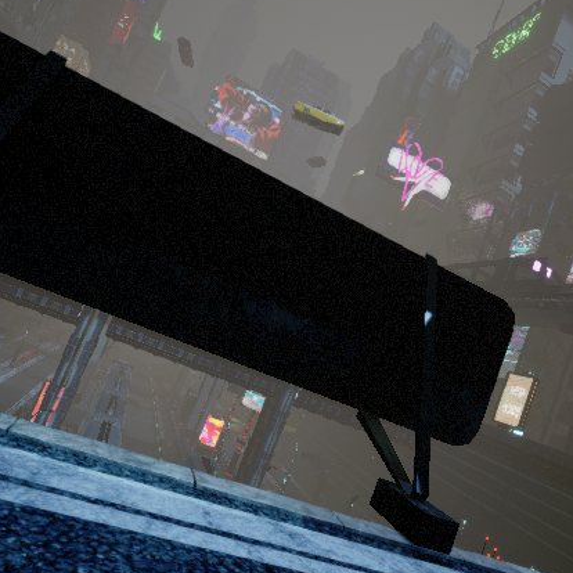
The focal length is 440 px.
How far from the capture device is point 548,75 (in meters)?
69.6

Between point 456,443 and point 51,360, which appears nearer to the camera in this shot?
point 456,443

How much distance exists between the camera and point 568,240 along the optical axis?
46.9 metres

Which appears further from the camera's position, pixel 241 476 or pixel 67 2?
pixel 67 2

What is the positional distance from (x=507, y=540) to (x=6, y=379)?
156 ft

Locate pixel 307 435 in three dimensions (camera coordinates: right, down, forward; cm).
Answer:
(258, 1841, 5328)

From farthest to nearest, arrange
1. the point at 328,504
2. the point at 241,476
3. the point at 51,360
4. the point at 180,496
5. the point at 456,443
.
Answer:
the point at 51,360 > the point at 328,504 > the point at 241,476 > the point at 456,443 > the point at 180,496

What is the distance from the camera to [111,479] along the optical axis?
2.67 meters

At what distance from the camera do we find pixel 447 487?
30717mm

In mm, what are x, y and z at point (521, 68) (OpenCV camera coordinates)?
(38467, -35467, 75045)

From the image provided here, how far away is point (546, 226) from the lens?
4663 cm

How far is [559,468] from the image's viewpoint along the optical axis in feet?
81.9

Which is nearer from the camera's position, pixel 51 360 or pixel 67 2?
pixel 51 360

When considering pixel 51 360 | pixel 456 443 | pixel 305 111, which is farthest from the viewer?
pixel 51 360

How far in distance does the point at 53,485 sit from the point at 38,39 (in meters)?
86.8

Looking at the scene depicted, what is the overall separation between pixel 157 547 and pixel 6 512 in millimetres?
682

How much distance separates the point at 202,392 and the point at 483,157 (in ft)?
188

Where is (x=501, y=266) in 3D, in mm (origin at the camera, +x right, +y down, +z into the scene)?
(17597, -1504, 36453)

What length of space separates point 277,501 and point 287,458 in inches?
2236

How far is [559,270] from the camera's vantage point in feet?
153

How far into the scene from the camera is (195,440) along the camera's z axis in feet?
167

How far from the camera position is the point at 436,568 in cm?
338

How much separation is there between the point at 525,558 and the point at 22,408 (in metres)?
38.5
